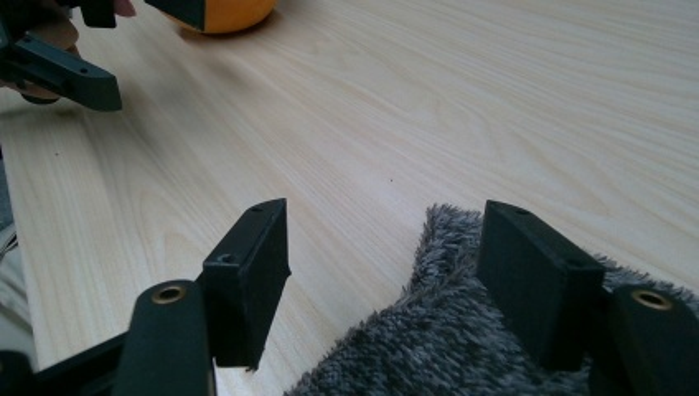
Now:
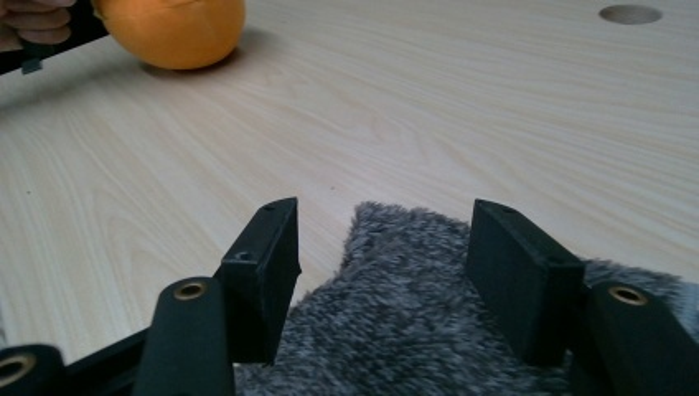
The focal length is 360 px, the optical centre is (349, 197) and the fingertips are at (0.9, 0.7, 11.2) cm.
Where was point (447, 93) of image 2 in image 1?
[523, 77]
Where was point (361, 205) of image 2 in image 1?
[434, 208]
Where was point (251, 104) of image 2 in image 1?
[296, 74]
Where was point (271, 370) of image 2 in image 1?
out of view
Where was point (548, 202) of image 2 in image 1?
[652, 221]
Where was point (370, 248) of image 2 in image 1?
[447, 264]
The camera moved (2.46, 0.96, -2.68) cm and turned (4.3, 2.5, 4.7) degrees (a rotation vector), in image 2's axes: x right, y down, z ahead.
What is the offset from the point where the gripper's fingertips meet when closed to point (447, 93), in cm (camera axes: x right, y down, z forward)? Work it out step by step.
Same point in image 1: (523, 77)
Lens distortion: small
With the camera's turn undone = (523, 77) rotated by (-4.3, -2.5, -4.7) degrees = (492, 96)
Shift in x = 492 − 447 = 45 px
Pixels from centre = 492 − 349 = 143 px
Depth = (focal length × move right − pixels from centre × move ahead) / shift = (360 × 2.46 − 143 × (-2.68)) / 45 = (885.6 − (-383.24)) / 45 = 1268.84 / 45 = 28.2 cm
Right of the camera = (x − centre x) × depth / focal length = (447 − 349) × 28.2 / 360 = 7.7 cm
Down from the camera = (y − centre y) × depth / focal length = (93 − 197) × 28.2 / 360 = -8.1 cm
Offset = (right, down, depth) − fingertips = (7.7, -8.1, 28.2) − (0.9, 0.7, 11.2) = (6.8, -8.8, 17.0) cm
Between the fingers? no
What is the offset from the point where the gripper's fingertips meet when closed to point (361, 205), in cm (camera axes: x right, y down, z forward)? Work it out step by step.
Same point in image 1: (434, 208)
Lens distortion: small
With the camera's turn undone = (434, 208) rotated by (-4.3, -2.5, -4.7) degrees = (420, 229)
Shift in x = 420 − 361 = 59 px
Pixels from centre = 420 − 349 = 71 px
Depth = (focal length × move right − pixels from centre × move ahead) / shift = (360 × 2.46 − 71 × (-2.68)) / 59 = (885.6 − (-190.28)) / 59 = 1075.88 / 59 = 18.2 cm
Right of the camera = (x − centre x) × depth / focal length = (361 − 349) × 18.2 / 360 = 0.6 cm
Down from the camera = (y − centre y) × depth / focal length = (205 − 197) × 18.2 / 360 = 0.4 cm
Offset = (right, down, depth) − fingertips = (0.6, 0.4, 18.2) − (0.9, 0.7, 11.2) = (-0.3, -0.3, 7.0) cm
Between the fingers? no
